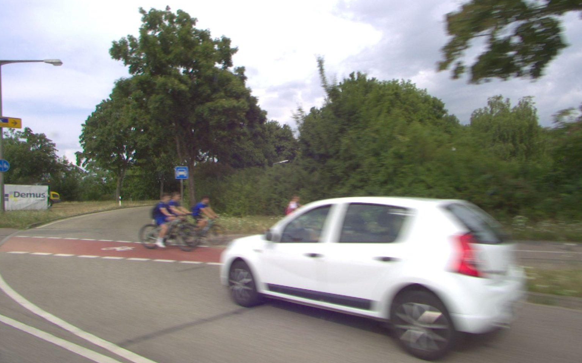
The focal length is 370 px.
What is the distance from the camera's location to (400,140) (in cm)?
1366

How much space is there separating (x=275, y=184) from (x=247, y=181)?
10.9ft

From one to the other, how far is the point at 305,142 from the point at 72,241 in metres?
9.96

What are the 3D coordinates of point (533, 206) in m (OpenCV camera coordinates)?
(8.22, 0.81, 12.75)

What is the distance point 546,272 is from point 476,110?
37.4 m

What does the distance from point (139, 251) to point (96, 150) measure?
35.2 metres

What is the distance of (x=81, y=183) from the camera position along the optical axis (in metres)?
61.8

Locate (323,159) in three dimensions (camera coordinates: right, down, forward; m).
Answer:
(1.54, -0.98, 17.63)

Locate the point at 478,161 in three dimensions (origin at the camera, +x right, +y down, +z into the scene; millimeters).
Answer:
(6912, -685, 13900)

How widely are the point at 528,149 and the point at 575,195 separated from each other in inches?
1113

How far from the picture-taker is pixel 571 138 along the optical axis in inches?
506

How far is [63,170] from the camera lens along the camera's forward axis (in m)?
55.0

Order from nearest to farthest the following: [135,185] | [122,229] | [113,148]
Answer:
[122,229], [113,148], [135,185]

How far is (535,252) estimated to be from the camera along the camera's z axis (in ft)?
30.7

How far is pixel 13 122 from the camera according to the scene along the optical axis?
738 inches

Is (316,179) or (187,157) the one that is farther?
(187,157)

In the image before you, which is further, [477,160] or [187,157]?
[187,157]

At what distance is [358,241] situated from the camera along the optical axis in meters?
4.28

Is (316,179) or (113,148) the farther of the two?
(113,148)

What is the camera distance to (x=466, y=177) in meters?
13.4

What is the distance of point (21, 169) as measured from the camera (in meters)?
53.8

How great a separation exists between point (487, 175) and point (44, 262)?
13.7m

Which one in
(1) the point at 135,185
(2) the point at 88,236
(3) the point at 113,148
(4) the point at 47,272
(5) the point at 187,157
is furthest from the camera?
(1) the point at 135,185
